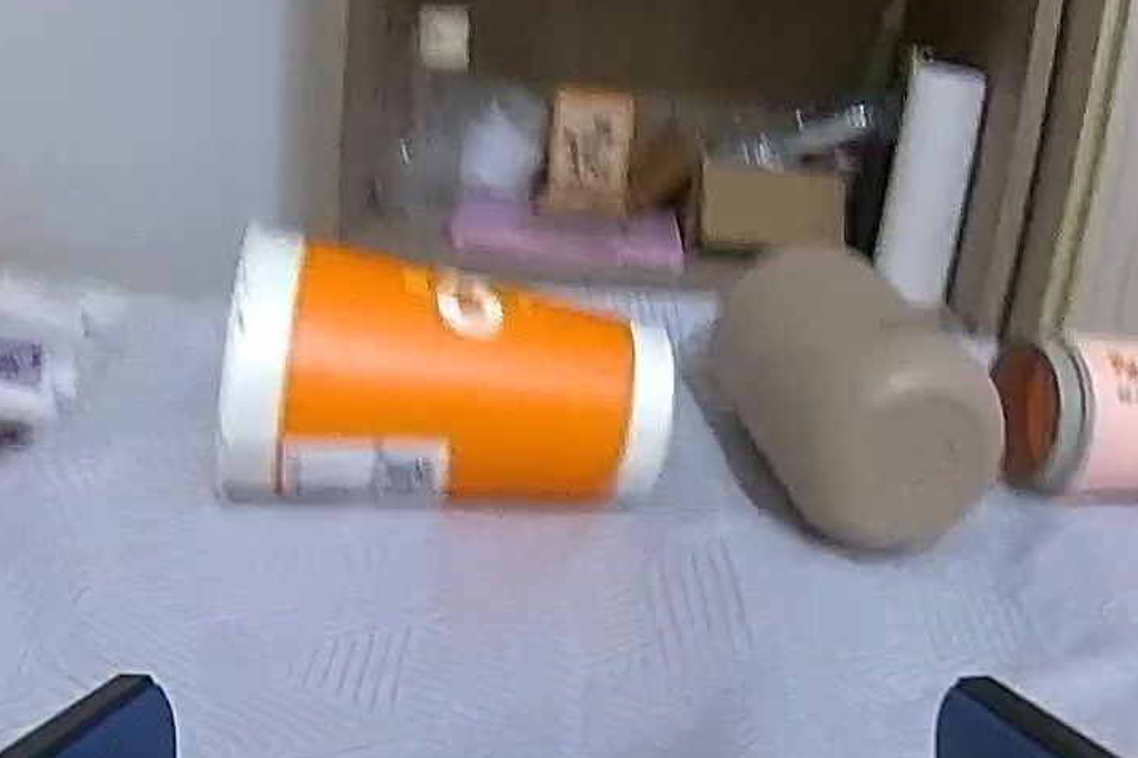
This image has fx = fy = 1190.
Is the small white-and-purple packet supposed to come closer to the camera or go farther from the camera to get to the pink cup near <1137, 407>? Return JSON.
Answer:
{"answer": "closer"}
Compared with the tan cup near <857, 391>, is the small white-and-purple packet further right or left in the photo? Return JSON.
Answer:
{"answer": "left"}
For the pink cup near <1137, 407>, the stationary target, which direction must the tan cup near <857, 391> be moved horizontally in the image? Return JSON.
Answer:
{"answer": "right"}
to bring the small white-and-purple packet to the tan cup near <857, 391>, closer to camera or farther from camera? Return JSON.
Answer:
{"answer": "closer"}
